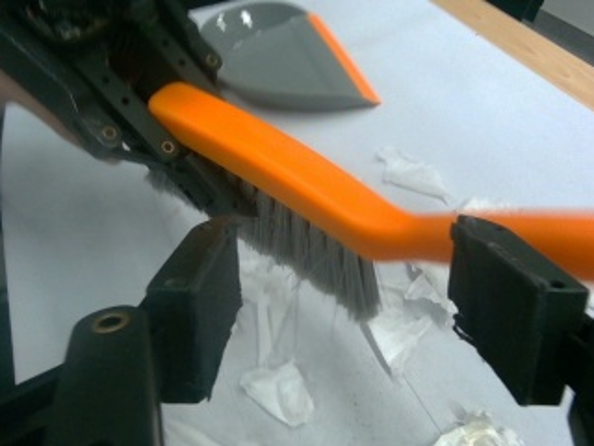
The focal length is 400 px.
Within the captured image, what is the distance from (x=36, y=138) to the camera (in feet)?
1.163

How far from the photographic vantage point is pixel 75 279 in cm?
27.5

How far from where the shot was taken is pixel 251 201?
7.68 inches

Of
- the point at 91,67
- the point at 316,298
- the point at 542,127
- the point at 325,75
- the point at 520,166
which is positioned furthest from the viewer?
the point at 325,75

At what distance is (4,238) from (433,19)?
47.8 centimetres

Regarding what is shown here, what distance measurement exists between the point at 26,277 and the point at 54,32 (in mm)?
185

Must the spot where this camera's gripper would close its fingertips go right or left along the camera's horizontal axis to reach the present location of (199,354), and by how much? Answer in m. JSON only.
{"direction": "left", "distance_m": 0.030}

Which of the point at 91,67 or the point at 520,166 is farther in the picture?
the point at 520,166

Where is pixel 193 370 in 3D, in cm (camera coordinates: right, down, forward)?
(-1.8, 2.6, 7.2)

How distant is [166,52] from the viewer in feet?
0.582

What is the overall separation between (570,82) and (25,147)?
528 mm

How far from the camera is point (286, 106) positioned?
1.227ft

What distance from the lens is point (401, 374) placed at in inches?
9.09

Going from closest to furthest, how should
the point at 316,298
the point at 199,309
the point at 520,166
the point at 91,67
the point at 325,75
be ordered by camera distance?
the point at 199,309
the point at 91,67
the point at 316,298
the point at 520,166
the point at 325,75

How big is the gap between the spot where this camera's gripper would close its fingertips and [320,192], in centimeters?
3.5

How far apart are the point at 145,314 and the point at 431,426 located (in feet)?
0.650

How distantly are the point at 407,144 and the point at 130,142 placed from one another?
0.241m

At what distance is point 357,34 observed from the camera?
0.448 m

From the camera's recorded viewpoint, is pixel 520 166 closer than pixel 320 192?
No

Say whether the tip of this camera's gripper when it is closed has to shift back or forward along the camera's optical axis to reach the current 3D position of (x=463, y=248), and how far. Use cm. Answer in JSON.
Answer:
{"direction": "back", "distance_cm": 2.1}

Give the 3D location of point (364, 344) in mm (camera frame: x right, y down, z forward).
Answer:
(41, 73, 243)

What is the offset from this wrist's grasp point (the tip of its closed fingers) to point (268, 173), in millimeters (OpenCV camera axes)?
(-23, -25, 39)

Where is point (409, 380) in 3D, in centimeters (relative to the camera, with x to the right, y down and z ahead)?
(6.5, 9.0, 22.9)

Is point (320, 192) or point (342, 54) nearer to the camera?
point (320, 192)

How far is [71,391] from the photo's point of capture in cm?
5.5

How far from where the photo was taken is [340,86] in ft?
1.277

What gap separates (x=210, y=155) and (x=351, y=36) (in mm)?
348
